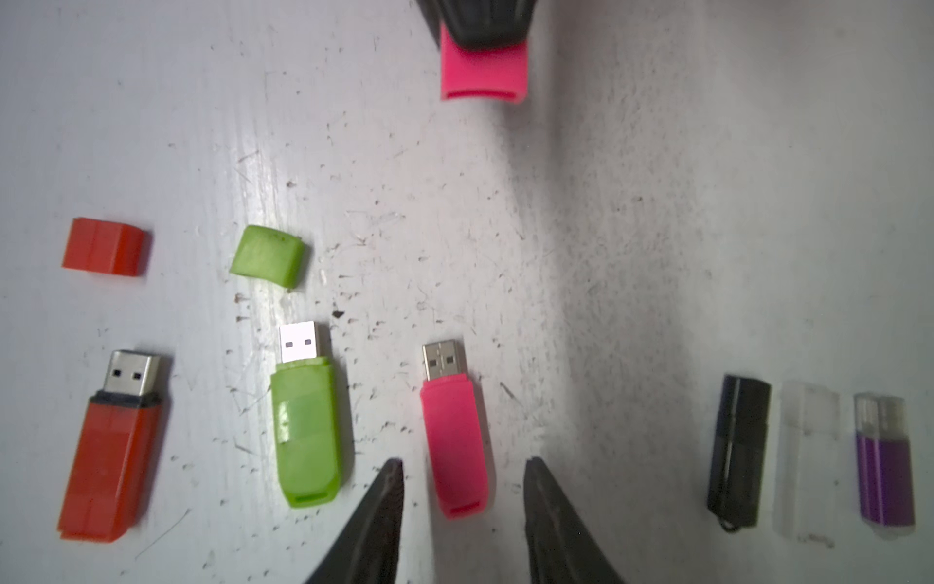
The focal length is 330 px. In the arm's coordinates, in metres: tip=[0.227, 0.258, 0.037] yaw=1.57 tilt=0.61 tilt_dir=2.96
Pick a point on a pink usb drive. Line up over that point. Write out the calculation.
Pink usb drive: at (456, 440)
Going straight down, the gripper lands at: (459, 455)
Gap right in the image: about -0.001 m
Gap up in the image: about 0.004 m
Image right, in the arm's axes = (cos(yaw), sin(yaw)) = (cos(1.57), sin(1.57)) = (0.001, 1.000)
Image up, in the arm's axes = (-sin(yaw), cos(yaw)) = (-1.000, 0.001)
Move = gap right * image right + gap up * image up = -0.001 * (0.001, 1.000) + 0.004 * (-1.000, 0.001) = (-0.004, -0.001) m
New position = tip + move = (0.227, 0.258) + (-0.004, -0.001) = (0.223, 0.257) m
Length of the move = sqrt((-0.004)^2 + (-0.001)^2) = 0.004 m
Lined up before the move (within 0.02 m)? 0.004 < 0.02, so yes
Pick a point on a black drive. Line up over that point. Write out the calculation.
Black drive: at (737, 446)
Going straight down, the gripper lands at: (459, 455)
Gap right in the image: about 0.106 m
Gap up in the image: about -0.001 m
Image right, in the arm's axes = (cos(yaw), sin(yaw)) = (cos(1.57), sin(1.57)) = (0.001, 1.000)
Image up, in the arm's axes = (-sin(yaw), cos(yaw)) = (-1.000, 0.001)
Move = gap right * image right + gap up * image up = 0.106 * (0.001, 1.000) + (-0.001) * (-1.000, 0.001) = (0.001, 0.106) m
New position = tip + move = (0.227, 0.258) + (0.001, 0.106) = (0.228, 0.364) m
Length of the move = sqrt(0.001^2 + 0.106^2) = 0.106 m
Lined up before the move (within 0.02 m)? 0.106 >= 0.02, so no
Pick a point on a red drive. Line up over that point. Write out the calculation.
Red drive: at (113, 455)
Going straight down, the gripper lands at: (459, 455)
Gap right in the image: about -0.107 m
Gap up in the image: about 0.003 m
Image right, in the arm's axes = (cos(yaw), sin(yaw)) = (cos(1.57), sin(1.57)) = (0.001, 1.000)
Image up, in the arm's axes = (-sin(yaw), cos(yaw)) = (-1.000, 0.001)
Move = gap right * image right + gap up * image up = -0.107 * (0.001, 1.000) + 0.003 * (-1.000, 0.001) = (-0.003, -0.107) m
New position = tip + move = (0.227, 0.258) + (-0.003, -0.107) = (0.224, 0.151) m
Length of the move = sqrt((-0.003)^2 + (-0.107)^2) = 0.107 m
Lined up before the move (within 0.02 m)? 0.107 >= 0.02, so no
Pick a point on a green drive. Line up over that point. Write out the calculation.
Green drive: at (305, 434)
Going straight down, the gripper lands at: (459, 455)
Gap right in the image: about -0.050 m
Gap up in the image: about 0.007 m
Image right, in the arm's axes = (cos(yaw), sin(yaw)) = (cos(1.57), sin(1.57)) = (0.001, 1.000)
Image up, in the arm's axes = (-sin(yaw), cos(yaw)) = (-1.000, 0.001)
Move = gap right * image right + gap up * image up = -0.050 * (0.001, 1.000) + 0.007 * (-1.000, 0.001) = (-0.007, -0.050) m
New position = tip + move = (0.227, 0.258) + (-0.007, -0.050) = (0.220, 0.208) m
Length of the move = sqrt((-0.007)^2 + (-0.050)^2) = 0.050 m
Lined up before the move (within 0.02 m)? 0.050 >= 0.02, so no
